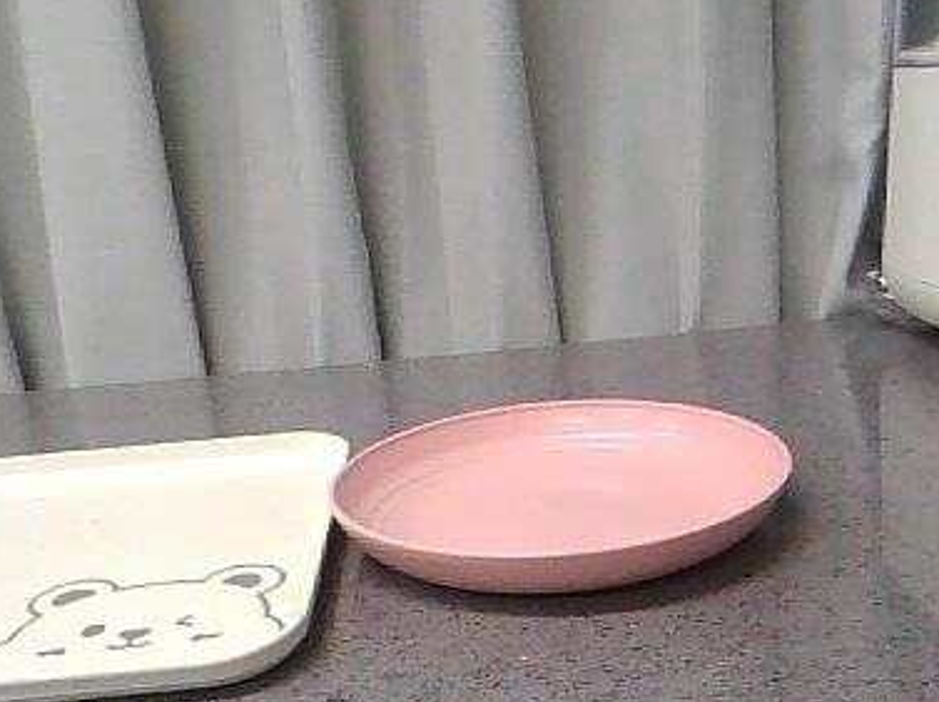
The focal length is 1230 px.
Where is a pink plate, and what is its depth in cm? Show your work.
Position in the image: (589, 491)
Opposite edges: (335, 508), (782, 484)
Apparent size = sqrt((782 - 335)^2 + (508 - 484)^2) = 448 px
Actual size: about 18.8 cm
Distance = focal length * actual size / apparent size = 1230 * 18.8 / 448 = 51.6 cm
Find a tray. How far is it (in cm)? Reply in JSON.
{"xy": [155, 566], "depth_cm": 53.2}
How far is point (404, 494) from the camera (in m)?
0.569
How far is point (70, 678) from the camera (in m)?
0.425
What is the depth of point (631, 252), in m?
0.875
